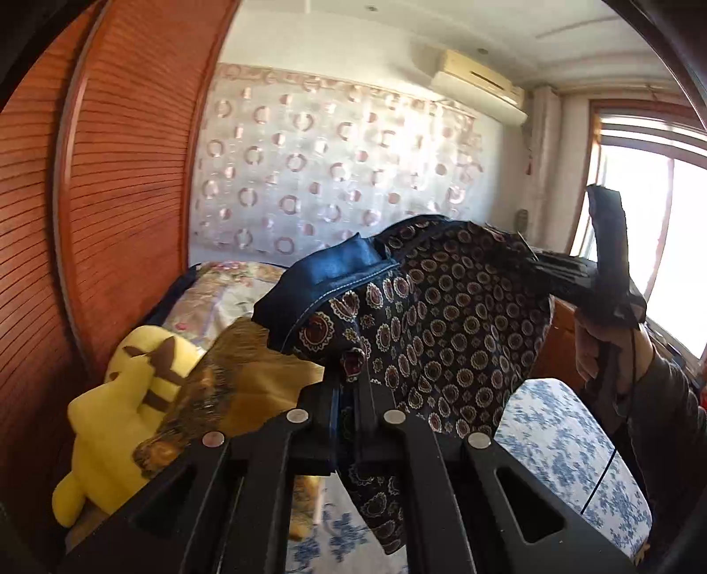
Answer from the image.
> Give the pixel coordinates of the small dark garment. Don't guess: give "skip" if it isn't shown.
<442, 309>
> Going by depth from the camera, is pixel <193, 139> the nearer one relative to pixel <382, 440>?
no
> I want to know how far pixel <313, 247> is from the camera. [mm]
2007 mm
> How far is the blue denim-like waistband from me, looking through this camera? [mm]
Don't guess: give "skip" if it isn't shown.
144 mm
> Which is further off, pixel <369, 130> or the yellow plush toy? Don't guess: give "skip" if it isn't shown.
pixel <369, 130>
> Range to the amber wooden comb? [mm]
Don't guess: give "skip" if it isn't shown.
skip
